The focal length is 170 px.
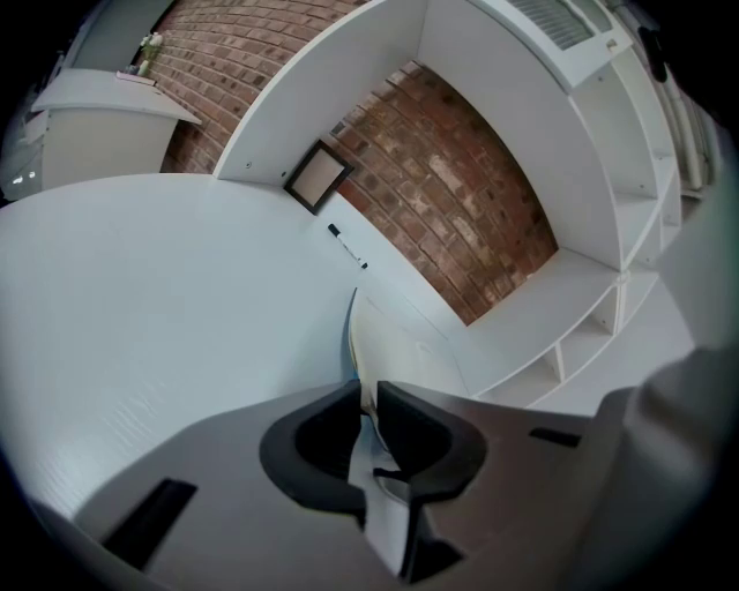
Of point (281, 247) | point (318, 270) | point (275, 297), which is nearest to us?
point (275, 297)

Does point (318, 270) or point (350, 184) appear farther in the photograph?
point (350, 184)

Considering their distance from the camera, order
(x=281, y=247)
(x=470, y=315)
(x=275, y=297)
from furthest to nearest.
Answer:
(x=470, y=315) > (x=281, y=247) > (x=275, y=297)

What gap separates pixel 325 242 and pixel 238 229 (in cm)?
18.2

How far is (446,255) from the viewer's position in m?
0.53

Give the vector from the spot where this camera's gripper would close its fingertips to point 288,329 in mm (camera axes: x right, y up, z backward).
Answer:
(-83, 21, -42)

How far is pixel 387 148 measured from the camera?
404mm

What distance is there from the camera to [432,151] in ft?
1.29

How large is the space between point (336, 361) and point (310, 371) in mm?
33

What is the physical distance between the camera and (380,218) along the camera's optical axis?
49.5cm

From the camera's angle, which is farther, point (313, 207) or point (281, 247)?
point (313, 207)

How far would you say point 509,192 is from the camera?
409 millimetres

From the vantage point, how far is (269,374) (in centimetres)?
11.2

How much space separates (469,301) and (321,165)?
0.63 metres

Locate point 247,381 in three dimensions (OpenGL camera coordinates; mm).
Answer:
(-82, -59, -97)

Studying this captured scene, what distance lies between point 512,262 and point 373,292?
0.53 metres

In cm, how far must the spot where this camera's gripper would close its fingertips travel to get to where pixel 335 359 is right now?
7.3

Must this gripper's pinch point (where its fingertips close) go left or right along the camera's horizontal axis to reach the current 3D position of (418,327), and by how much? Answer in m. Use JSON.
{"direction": "right", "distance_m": 0.116}

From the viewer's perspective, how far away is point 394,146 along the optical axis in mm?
399

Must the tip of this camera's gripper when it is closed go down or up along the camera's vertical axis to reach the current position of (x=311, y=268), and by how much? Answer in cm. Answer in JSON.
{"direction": "up", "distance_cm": 9.2}

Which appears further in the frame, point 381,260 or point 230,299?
point 381,260

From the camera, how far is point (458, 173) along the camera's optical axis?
0.41m

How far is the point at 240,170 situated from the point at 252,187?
0.04 meters

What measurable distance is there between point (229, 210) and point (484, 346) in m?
0.64

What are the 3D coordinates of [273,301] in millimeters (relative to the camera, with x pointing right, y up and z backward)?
(-94, -7, -159)

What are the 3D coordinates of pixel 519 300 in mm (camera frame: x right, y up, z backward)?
(453, -18, -432)

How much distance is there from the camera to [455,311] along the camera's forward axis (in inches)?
23.99
